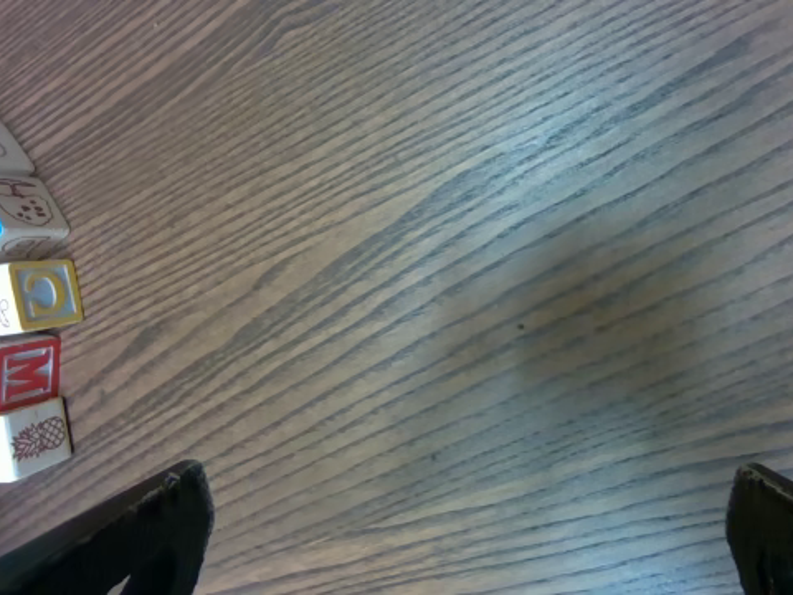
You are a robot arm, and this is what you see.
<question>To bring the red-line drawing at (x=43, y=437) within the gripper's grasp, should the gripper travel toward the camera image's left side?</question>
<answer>Yes.</answer>
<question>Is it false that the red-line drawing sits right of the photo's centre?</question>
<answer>Yes.</answer>
